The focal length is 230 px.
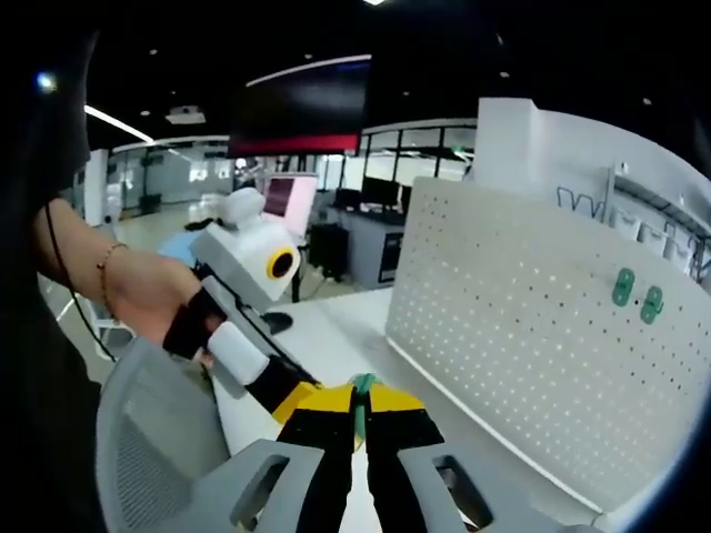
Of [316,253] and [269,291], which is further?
[316,253]

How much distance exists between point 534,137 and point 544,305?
270.6 centimetres

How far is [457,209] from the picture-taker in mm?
351

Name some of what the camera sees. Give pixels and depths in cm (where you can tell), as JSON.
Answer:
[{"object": "small green hook assembly", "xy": [360, 383]}, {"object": "white perforated mounting plate", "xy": [522, 334], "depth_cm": 26.9}]

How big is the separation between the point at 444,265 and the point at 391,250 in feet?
6.734

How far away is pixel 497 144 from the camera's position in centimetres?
204.8

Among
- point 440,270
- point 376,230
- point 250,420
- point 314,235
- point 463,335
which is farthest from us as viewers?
point 314,235

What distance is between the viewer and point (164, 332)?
0.421 ft

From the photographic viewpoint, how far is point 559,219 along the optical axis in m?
0.211

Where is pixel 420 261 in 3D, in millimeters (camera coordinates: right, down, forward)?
(115, -26, 437)

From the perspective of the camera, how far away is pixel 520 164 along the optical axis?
189.5 centimetres

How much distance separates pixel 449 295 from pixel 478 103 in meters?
3.272

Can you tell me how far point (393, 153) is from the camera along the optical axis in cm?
434.5

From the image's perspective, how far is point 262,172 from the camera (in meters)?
4.020

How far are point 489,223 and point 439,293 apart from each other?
0.509ft

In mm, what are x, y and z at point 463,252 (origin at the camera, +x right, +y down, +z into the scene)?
(167, -36, 351)

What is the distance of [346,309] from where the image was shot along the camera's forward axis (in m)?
0.656

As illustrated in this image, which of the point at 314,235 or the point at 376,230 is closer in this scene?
the point at 376,230
